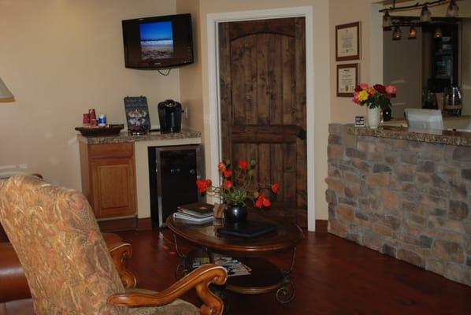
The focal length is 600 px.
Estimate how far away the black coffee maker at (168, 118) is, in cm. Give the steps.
Endpoints: (170, 99), (170, 133)
Actual span ≈ 34.9 cm
Span in the image = 133 - 99 = 34 px
Depth = focal length * actual span / span in the image = 600 * 34.9 / 34 = 615.9 cm
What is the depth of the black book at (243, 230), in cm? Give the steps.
Endpoints: (219, 235), (275, 223)
Actual span ≈ 34.8 cm
Span in the image = sqrt((275 - 219)^2 + (235 - 223)^2) = 57 px
Depth = focal length * actual span / span in the image = 600 * 34.8 / 57 = 366.3 cm
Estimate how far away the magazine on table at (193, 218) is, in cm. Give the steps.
Endpoints: (172, 216), (213, 220)
Actual span ≈ 27.4 cm
Span in the image = sqrt((213 - 172)^2 + (220 - 216)^2) = 41 px
Depth = focal length * actual span / span in the image = 600 * 27.4 / 41 = 401.0 cm
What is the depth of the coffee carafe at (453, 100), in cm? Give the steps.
Endpoints: (453, 85), (452, 115)
Actual span ≈ 28.0 cm
Span in the image = sqrt((453 - 452)^2 + (115 - 85)^2) = 30 px
Depth = focal length * actual span / span in the image = 600 * 28.0 / 30 = 560.0 cm
